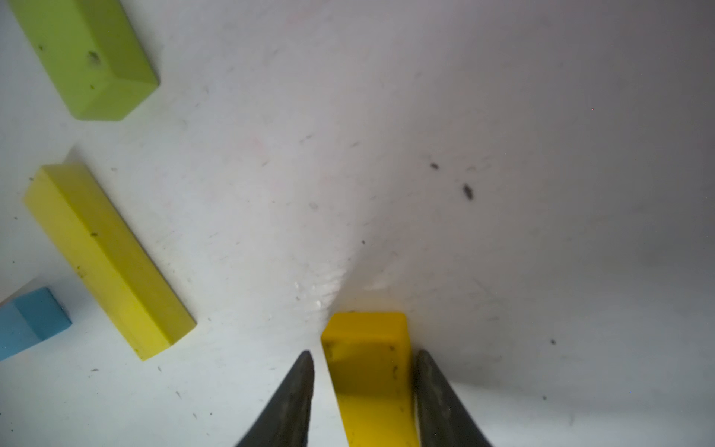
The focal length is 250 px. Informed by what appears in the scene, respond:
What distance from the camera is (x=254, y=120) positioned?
0.08 metres

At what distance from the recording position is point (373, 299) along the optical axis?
0.312 feet

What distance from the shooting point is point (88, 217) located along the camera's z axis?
10.7 cm

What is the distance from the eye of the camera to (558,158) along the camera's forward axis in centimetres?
6.6

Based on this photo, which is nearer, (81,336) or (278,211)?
(278,211)

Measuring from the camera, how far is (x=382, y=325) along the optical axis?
0.282 feet

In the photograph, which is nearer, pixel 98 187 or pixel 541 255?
pixel 541 255

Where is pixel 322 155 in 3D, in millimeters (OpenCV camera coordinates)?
(-12, -20, 82)

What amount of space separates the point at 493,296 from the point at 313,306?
0.07m

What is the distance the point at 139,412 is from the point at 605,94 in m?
0.28

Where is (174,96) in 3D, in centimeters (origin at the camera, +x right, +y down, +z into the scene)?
(-6.5, -4.1, 8.8)

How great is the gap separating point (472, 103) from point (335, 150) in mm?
41

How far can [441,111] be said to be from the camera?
0.07 metres

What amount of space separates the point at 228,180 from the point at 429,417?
0.10 m

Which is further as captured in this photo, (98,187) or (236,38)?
(98,187)

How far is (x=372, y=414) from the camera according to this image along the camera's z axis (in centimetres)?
8.6

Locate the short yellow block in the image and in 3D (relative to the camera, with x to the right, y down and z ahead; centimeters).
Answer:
(368, 348), at (0.3, 3.8, 8.0)

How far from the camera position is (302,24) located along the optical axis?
0.232 ft
